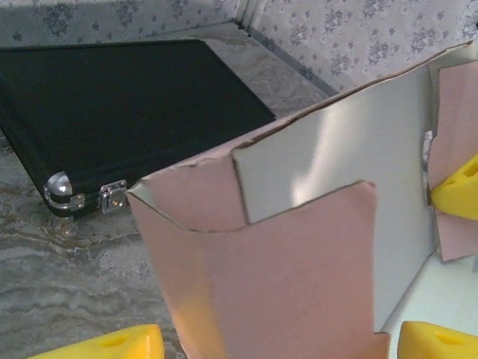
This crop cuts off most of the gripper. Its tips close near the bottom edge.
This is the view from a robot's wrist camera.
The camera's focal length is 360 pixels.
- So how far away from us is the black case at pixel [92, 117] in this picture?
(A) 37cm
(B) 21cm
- (A)
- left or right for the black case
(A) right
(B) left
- (B)
